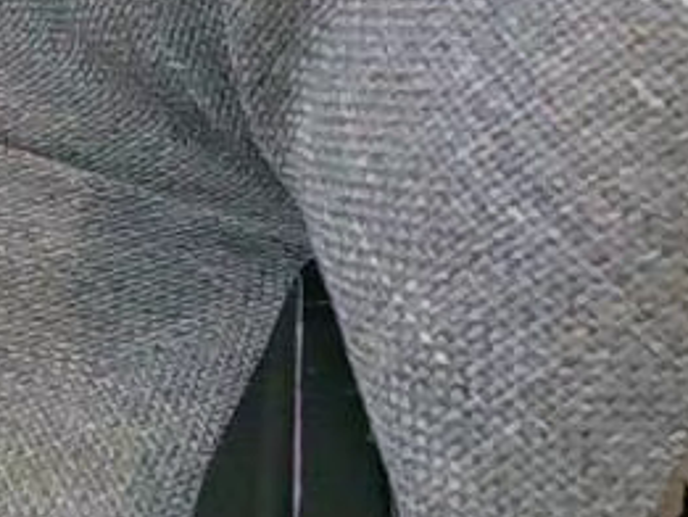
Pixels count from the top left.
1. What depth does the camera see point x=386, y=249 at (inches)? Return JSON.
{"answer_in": 2.7}
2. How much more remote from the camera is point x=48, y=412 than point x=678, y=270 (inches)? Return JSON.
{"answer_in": 1.2}
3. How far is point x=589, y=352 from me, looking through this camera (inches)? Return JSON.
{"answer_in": 2.5}
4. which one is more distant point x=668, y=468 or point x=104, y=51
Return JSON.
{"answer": "point x=104, y=51"}
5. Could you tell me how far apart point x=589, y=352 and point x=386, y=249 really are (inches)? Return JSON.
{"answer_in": 0.6}
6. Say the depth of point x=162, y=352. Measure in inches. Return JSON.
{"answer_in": 3.9}
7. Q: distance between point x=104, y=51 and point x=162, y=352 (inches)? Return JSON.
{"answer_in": 1.1}
